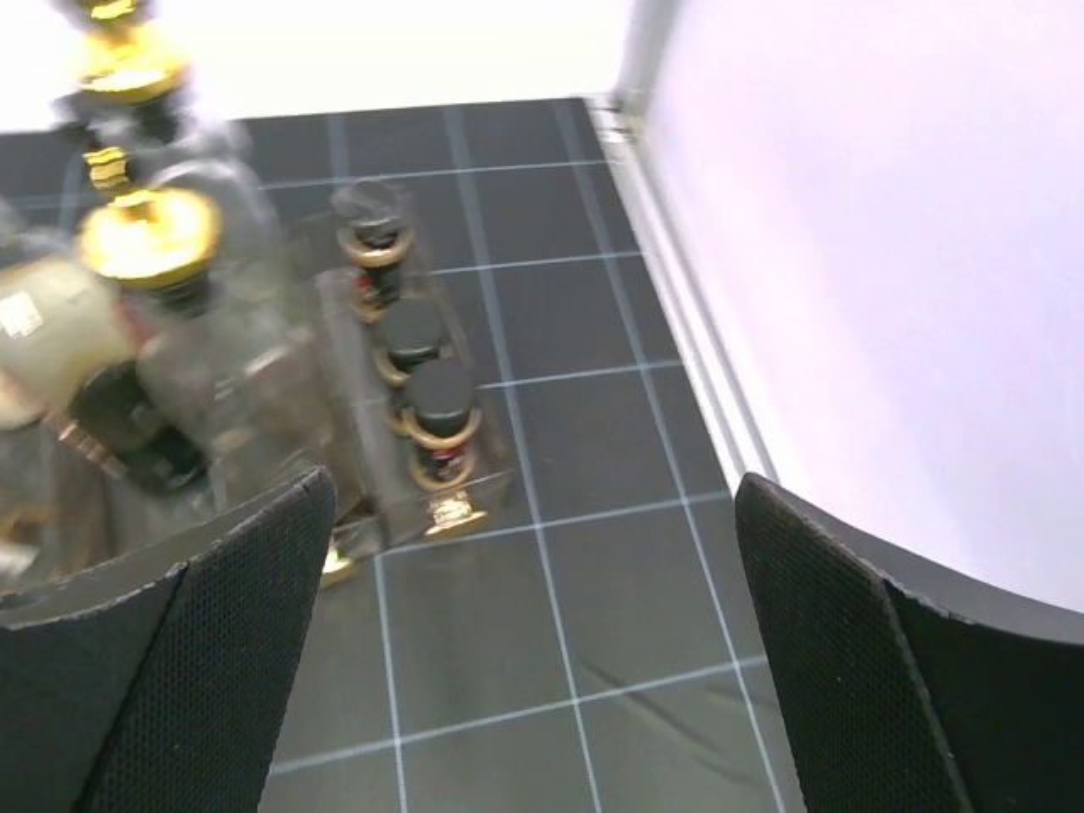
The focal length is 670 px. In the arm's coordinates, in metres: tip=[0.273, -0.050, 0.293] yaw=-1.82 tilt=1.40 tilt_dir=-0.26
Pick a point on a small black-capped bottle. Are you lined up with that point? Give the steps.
Small black-capped bottle: at (375, 236)
Going straight down, the gripper lands at: (499, 671)
Offset right in the image ≈ -0.091 m
Offset up in the image ≈ 0.235 m
Image right, in the arm's axes = (cos(yaw), sin(yaw)) = (cos(-1.82), sin(-1.82)) = (-0.247, -0.969)
Image up, in the arm's axes = (-sin(yaw), cos(yaw)) = (0.969, -0.247)
Move = offset right × image right + offset up × image up = -0.091 × (-0.247, -0.969) + 0.235 × (0.969, -0.247) = (0.250, 0.030) m
Goal = tip + move = (0.273, -0.050) + (0.250, 0.030) = (0.523, -0.020) m
Length of the move = √(0.250² + 0.030²) = 0.252 m
Lined up (within 0.02 m)? 0.252 ≥ 0.02, so no
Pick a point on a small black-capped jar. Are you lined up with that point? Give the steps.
Small black-capped jar: at (442, 415)
Going straight down, the gripper lands at: (499, 671)
Offset right in the image ≈ -0.037 m
Offset up in the image ≈ 0.110 m
Image right, in the arm's axes = (cos(yaw), sin(yaw)) = (cos(-1.82), sin(-1.82)) = (-0.247, -0.969)
Image up, in the arm's axes = (-sin(yaw), cos(yaw)) = (0.969, -0.247)
Move = offset right × image right + offset up × image up = -0.037 × (-0.247, -0.969) + 0.110 × (0.969, -0.247) = (0.116, 0.009) m
Goal = tip + move = (0.273, -0.050) + (0.116, 0.009) = (0.389, -0.041) m
Length of the move = √(0.116² + 0.009²) = 0.116 m
Lined up (within 0.02 m)? 0.116 ≥ 0.02, so no
